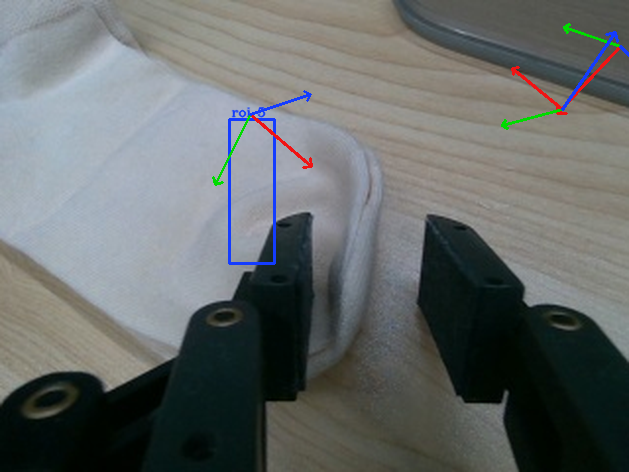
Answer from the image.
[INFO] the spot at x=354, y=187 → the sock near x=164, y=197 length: 5.3 cm
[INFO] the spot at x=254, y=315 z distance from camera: 6.6 cm
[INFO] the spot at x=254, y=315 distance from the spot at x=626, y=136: 13.2 cm
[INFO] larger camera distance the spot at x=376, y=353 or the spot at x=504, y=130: the spot at x=504, y=130
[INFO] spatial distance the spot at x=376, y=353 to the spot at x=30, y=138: 12.4 cm
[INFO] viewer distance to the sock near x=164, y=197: 12.1 cm
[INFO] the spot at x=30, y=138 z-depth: 13.7 cm
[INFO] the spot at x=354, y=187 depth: 11.0 cm
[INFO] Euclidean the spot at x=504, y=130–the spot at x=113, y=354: 13.1 cm
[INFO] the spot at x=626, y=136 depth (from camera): 13.0 cm
